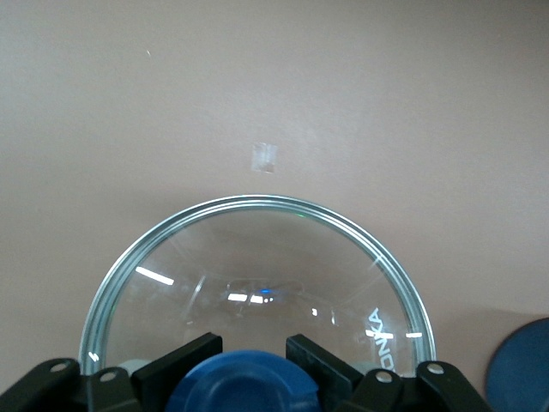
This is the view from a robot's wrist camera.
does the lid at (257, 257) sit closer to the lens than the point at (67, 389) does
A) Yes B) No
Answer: B
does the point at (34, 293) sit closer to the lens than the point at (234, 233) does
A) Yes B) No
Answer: B
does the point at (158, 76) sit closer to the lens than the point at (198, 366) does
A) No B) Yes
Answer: A
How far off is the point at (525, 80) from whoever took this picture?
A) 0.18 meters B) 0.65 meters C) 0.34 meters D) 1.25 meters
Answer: C
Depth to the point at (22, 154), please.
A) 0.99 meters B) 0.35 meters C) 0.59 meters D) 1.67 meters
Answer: B
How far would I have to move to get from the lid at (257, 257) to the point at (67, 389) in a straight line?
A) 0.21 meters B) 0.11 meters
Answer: A
